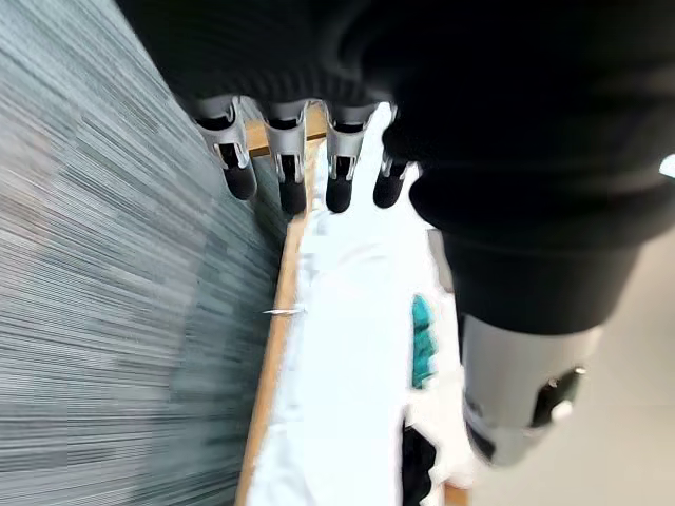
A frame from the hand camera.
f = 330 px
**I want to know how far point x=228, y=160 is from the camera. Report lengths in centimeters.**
14.4 cm

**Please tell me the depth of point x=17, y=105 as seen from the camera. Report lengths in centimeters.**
54.0 cm

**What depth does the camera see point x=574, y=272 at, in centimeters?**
7.1 cm

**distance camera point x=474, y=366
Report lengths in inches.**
4.2 in

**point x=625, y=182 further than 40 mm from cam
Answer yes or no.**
yes

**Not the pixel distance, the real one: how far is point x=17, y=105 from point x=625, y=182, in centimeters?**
80.6 cm

